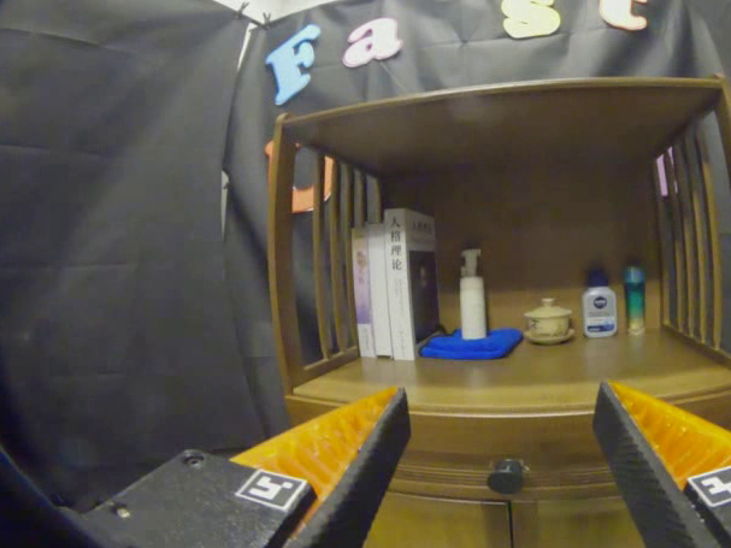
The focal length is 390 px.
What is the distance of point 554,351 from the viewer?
539mm

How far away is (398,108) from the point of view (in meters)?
0.419

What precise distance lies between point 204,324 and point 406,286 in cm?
86.0

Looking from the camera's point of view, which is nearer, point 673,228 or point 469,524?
point 469,524

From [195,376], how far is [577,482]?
3.739 ft

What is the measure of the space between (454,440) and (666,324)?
1.447 feet

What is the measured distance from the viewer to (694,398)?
0.266 m

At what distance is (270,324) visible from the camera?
1.245 metres

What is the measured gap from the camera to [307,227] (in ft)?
3.765

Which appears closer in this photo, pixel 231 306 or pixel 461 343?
pixel 461 343

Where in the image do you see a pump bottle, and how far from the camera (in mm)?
(472, 293), 645 mm

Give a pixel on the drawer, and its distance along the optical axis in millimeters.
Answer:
(506,479), 324 millimeters

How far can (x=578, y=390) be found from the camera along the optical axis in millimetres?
367

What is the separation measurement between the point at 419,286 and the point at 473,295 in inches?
3.80

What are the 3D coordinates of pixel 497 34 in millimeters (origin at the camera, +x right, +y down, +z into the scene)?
(341, -846, 924)

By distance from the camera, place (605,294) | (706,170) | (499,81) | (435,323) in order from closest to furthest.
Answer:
(706,170) → (605,294) → (435,323) → (499,81)

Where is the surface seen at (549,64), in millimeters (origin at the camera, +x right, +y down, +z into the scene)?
(481, -696, 864)

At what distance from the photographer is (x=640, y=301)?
53.9cm

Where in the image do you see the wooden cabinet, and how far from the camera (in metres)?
(512, 326), 0.662 metres

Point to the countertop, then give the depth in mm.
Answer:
[516, 377], 453 mm

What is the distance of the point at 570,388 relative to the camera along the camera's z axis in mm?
381
